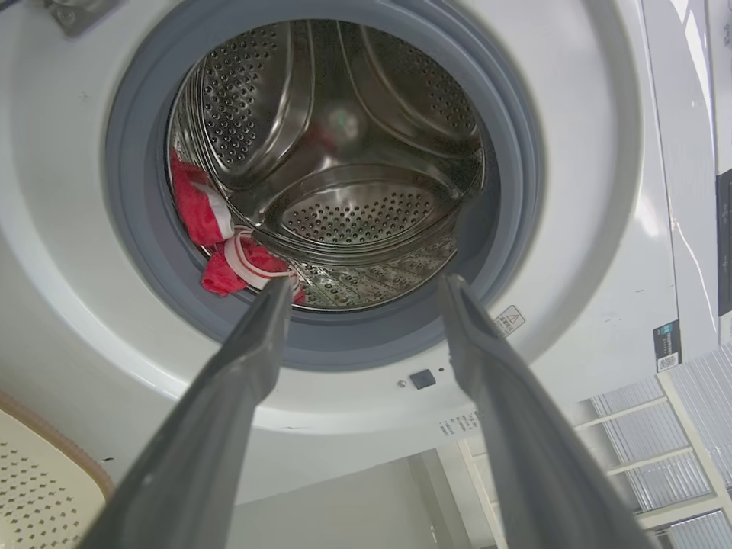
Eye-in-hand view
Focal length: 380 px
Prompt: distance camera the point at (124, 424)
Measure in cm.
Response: Approximately 42.4 centimeters.

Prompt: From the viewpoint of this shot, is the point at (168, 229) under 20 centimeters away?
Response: Nope.

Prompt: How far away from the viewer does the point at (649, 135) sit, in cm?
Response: Approximately 25.9 centimeters.

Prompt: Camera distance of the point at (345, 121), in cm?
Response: Approximately 63.2 centimeters.

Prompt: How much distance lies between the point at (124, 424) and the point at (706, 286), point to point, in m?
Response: Approximately 0.611 meters.

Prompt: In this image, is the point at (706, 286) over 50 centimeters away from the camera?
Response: Nope.

